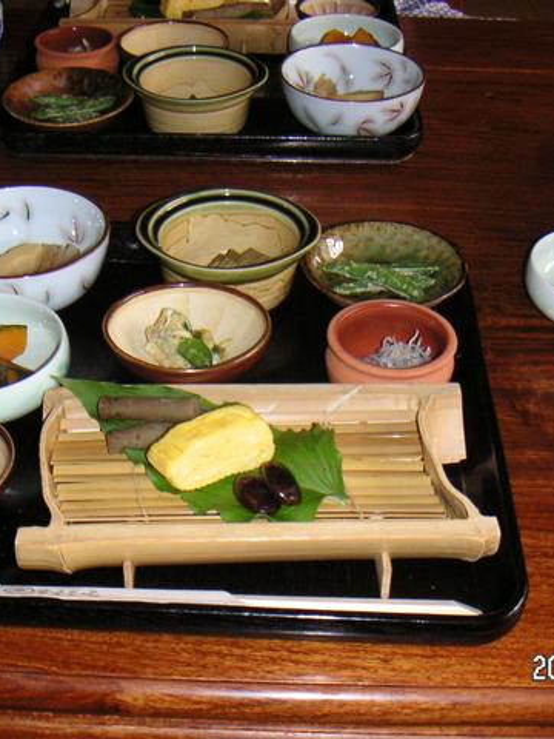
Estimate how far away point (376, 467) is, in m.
0.545
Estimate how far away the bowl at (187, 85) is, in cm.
91.0
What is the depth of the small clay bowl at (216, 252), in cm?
72.0
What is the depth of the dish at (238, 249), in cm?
72.0
